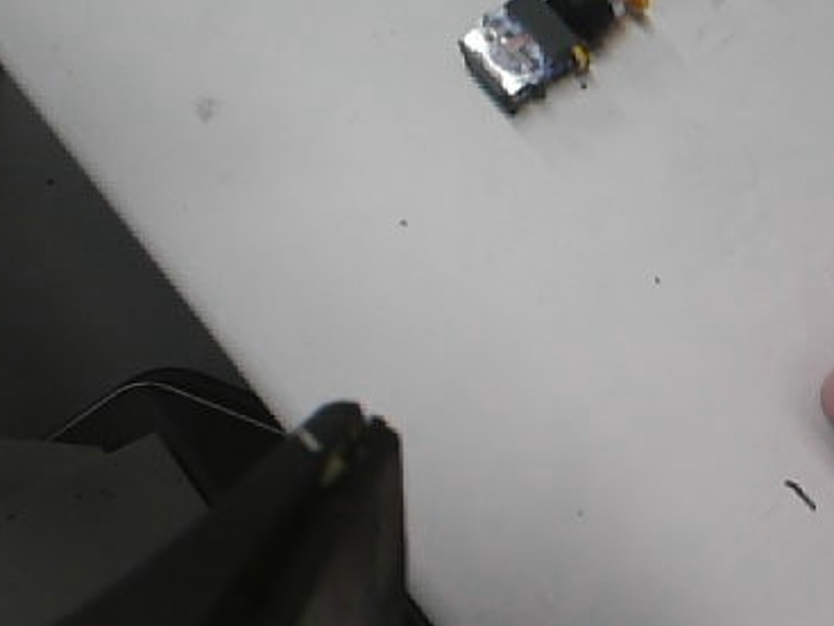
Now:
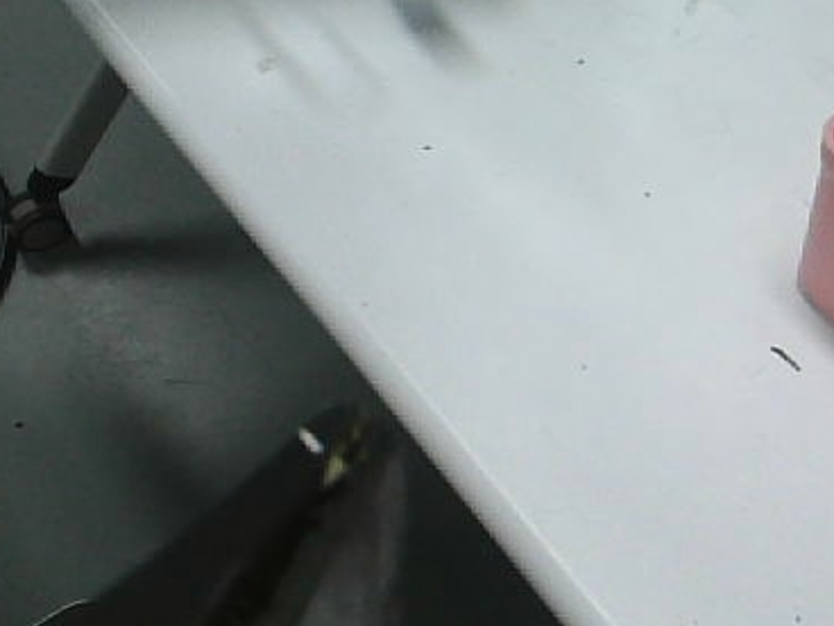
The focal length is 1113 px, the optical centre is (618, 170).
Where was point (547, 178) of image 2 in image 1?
[543, 261]
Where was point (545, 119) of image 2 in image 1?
[540, 175]
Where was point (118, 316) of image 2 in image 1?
hidden
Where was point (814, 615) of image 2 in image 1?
out of view
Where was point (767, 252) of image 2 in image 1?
[791, 356]
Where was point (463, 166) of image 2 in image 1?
[446, 250]
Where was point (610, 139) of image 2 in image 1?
[617, 201]
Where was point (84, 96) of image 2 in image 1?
out of view
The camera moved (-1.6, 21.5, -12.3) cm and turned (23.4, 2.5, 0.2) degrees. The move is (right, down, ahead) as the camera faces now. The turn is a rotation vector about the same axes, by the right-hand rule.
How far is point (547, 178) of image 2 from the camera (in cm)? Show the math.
Same point in image 1: (543, 261)
Lens distortion: small
Corrected for the turn = (543, 261) rotated by (-23.4, -2.5, -0.2) degrees = (482, 766)
Shift in y = 766 - 178 = 588 px
Pixels from centre = 766 - 170 = 596 px
Depth = (focal length * move down - pixels from centre * move ahead) / shift = (1113 * 21.5 - 596 * (-12.3)) / 588 = (23929.5 - (-7330.8)) / 588 = 31260.3 / 588 = 53.2 cm
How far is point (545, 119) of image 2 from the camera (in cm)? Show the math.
Same point in image 1: (540, 175)
Lens distortion: small
Corrected for the turn = (540, 175) rotated by (-23.4, -2.5, -0.2) degrees = (482, 659)
Shift in y = 659 - 119 = 540 px
Pixels from centre = 659 - 170 = 489 px
Depth = (focal length * move down - pixels from centre * move ahead) / shift = (1113 * 21.5 - 489 * (-12.3)) / 540 = (23929.5 - (-6014.7)) / 540 = 29944.2 / 540 = 55.5 cm
